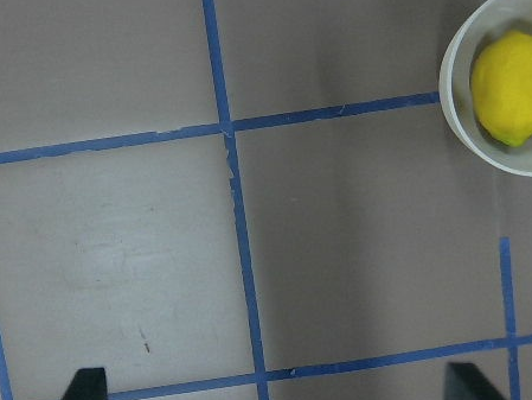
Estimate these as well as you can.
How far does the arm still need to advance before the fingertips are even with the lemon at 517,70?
Around 29.3 centimeters.

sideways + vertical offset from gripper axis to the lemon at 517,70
Right by 21.4 centimeters, up by 11.2 centimeters.

